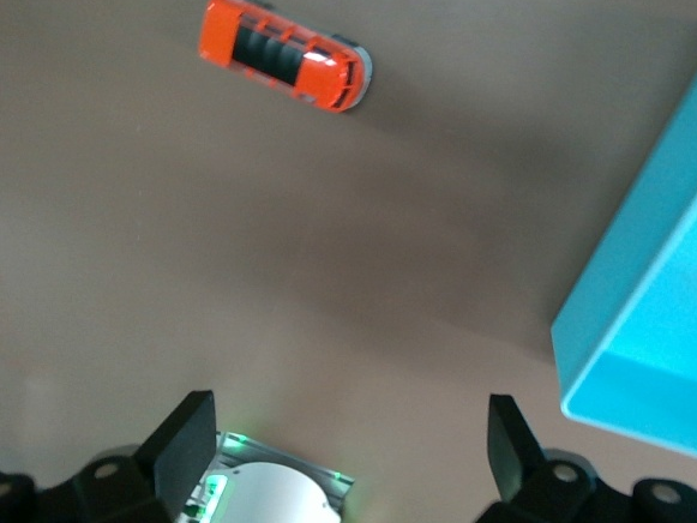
the blue box at pixel [660, 330] distance along gripper axis (m)	0.271
the blue box at pixel [660, 330] horizontal side vs hand	right
